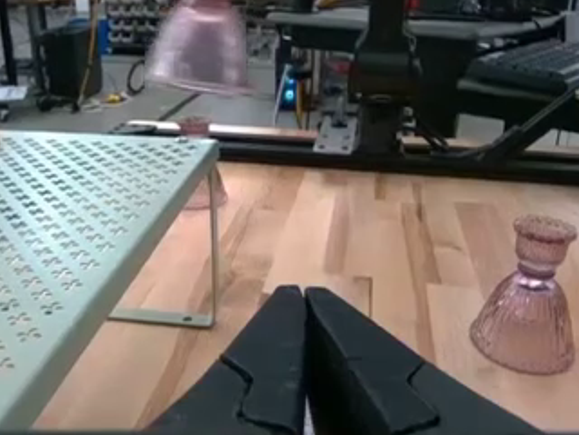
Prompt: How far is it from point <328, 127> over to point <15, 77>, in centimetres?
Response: around 336.7 cm

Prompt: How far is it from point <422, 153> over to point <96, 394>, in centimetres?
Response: around 56.4 cm

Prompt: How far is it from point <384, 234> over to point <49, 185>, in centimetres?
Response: around 36.9 cm

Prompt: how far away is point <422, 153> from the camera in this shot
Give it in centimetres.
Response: around 80.6 cm

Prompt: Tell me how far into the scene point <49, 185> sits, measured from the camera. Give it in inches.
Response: around 12.3 in

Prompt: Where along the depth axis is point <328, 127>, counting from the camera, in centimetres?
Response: around 84.2 cm

